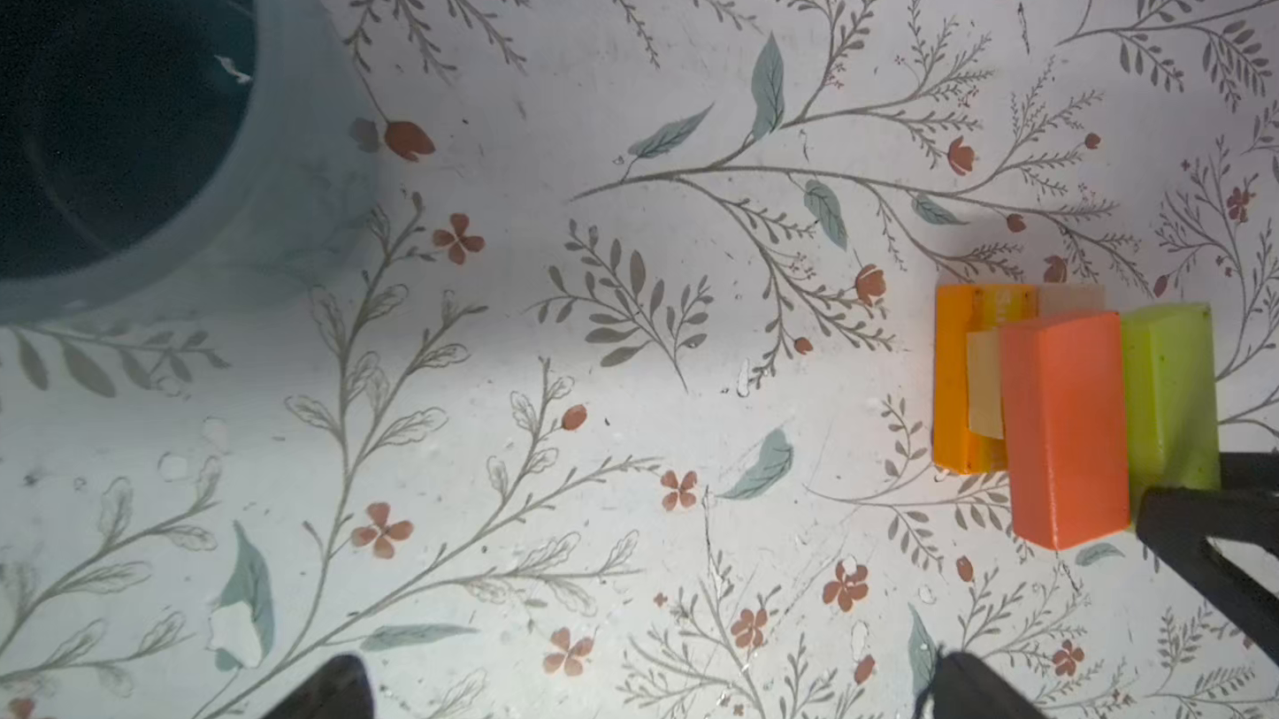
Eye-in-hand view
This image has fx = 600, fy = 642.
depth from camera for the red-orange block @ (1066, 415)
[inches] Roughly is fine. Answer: 7
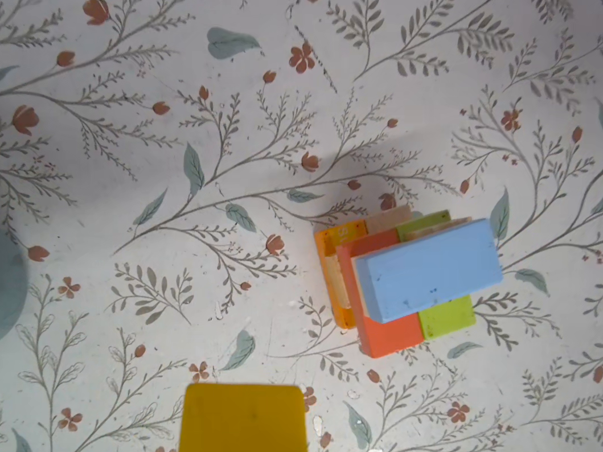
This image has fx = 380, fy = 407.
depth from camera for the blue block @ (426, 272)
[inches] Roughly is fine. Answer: 7
